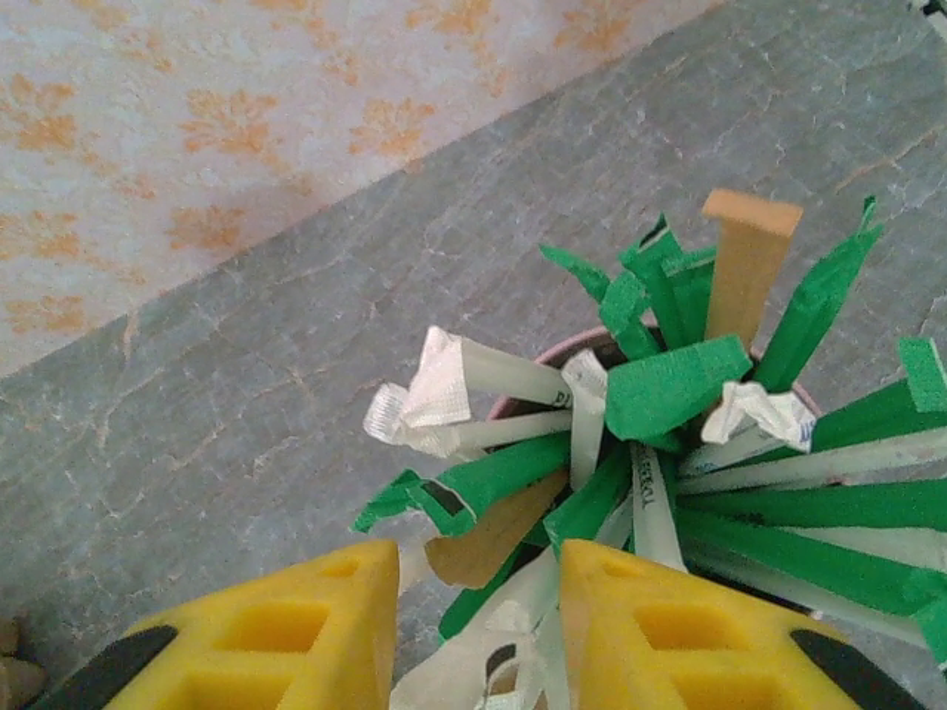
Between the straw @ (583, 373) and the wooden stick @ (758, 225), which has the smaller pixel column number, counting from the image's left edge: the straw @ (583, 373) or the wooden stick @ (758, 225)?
the straw
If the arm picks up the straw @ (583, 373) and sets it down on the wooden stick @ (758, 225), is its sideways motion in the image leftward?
no
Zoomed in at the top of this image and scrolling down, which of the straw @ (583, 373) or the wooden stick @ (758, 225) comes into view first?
the wooden stick
